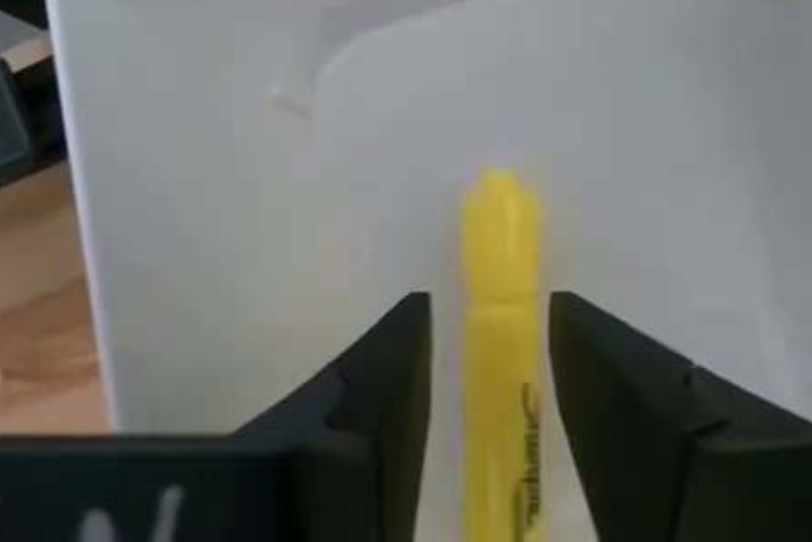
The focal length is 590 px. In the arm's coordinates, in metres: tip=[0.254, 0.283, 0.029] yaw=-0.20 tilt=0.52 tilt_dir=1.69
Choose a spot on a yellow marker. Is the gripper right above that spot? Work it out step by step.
Yellow marker: at (502, 307)
Going straight down, the gripper lands at: (499, 322)
Gap right in the picture ≈ 0.001 m
Gap up in the picture ≈ 0.002 m
Picture right, in the arm's axes = (cos(yaw), sin(yaw)) = (cos(-0.20), sin(-0.20)) = (0.980, -0.199)
Picture up, in the arm's axes = (-sin(yaw), cos(yaw)) = (0.199, 0.980)
Move = gap right · picture right + gap up · picture up = 0.001 · (0.980, -0.199) + 0.002 · (0.199, 0.980) = (0.001, 0.002) m
Goal = tip + move = (0.254, 0.283) + (0.001, 0.002) = (0.255, 0.285) m
Distance to move = √(0.001² + 0.002²) = 0.002 m
Lined up (within 0.02 m)? 0.002 < 0.02, so yes
